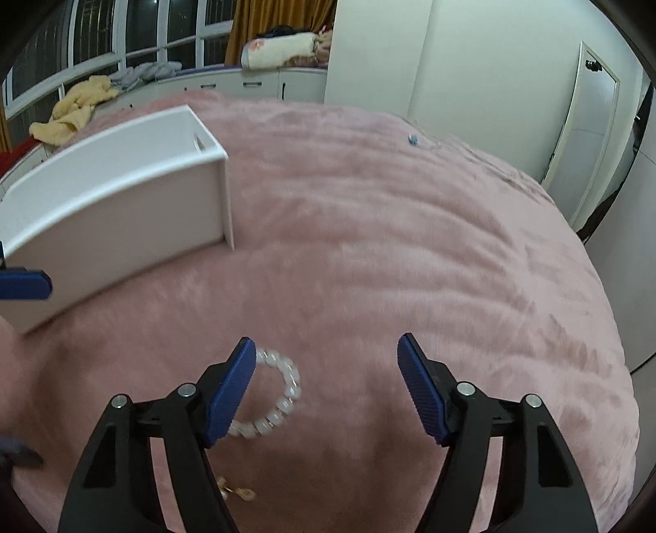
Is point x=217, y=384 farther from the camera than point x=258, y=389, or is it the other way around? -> Point x=258, y=389.
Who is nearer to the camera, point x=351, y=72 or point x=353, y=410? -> Point x=353, y=410.
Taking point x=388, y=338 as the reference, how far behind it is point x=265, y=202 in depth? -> 0.09 m.
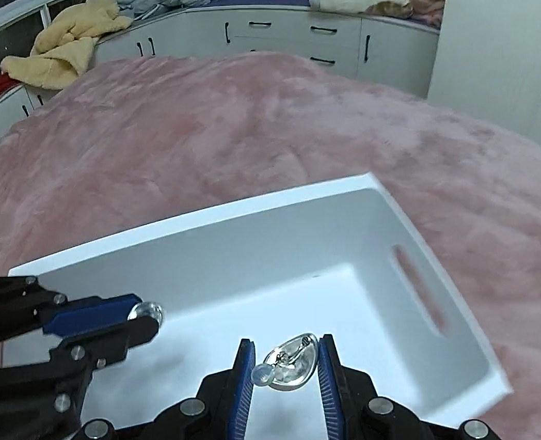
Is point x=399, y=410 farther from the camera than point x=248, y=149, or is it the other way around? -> Point x=248, y=149.
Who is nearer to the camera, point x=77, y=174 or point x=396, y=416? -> Point x=396, y=416.
